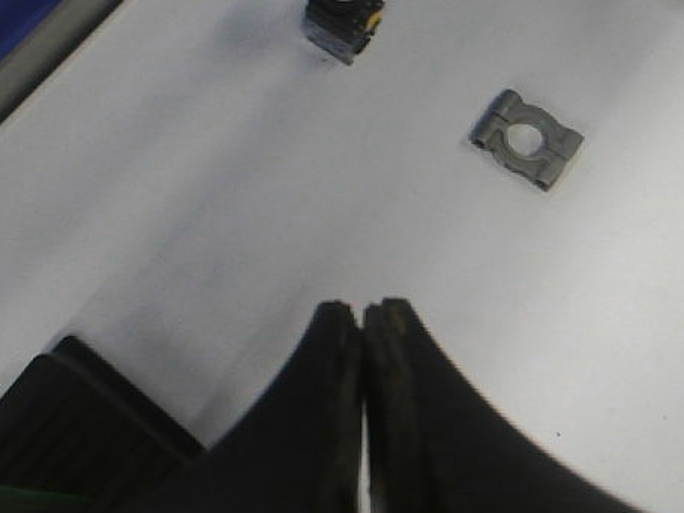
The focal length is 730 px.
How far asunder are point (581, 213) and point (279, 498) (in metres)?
0.377

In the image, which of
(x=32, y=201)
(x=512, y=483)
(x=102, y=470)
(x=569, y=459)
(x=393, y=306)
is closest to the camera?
(x=512, y=483)

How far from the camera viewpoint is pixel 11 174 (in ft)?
1.351

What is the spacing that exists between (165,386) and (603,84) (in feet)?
0.995

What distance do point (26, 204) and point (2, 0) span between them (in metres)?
0.108

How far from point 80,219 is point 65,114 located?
6.4 centimetres

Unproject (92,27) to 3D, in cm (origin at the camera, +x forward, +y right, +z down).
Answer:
(43.4, -14.9, -13.7)

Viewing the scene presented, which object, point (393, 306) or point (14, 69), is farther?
point (14, 69)

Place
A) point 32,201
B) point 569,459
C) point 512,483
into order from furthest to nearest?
point 32,201
point 569,459
point 512,483

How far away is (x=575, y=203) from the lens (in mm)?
416

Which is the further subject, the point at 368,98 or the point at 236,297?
the point at 368,98

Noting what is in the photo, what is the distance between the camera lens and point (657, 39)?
17.39 inches

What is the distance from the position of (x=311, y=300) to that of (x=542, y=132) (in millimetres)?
164

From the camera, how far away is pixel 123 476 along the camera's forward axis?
34.6cm

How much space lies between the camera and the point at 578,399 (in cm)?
39.1

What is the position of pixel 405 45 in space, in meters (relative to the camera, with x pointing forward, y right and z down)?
(0.436, 0.039, -0.128)

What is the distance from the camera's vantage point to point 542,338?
1.305 feet

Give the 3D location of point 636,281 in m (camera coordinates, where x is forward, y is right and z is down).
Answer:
(0.406, 0.162, 0.013)

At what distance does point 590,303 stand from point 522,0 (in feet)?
0.628

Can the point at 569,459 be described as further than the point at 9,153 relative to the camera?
No

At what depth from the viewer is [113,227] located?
1.334ft

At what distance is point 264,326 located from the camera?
39.7 cm

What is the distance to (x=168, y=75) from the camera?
42.8 centimetres
